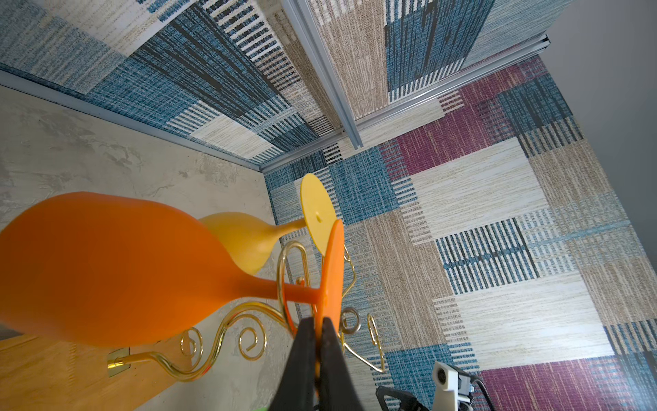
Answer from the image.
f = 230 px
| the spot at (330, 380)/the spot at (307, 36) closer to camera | the spot at (330, 380) |
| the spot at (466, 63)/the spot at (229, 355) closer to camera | the spot at (229, 355) |
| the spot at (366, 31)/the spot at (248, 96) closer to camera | the spot at (366, 31) |
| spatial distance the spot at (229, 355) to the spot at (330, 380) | 53.4 cm |
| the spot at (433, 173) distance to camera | 72.8 cm |
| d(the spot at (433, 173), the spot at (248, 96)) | 58.0 cm |
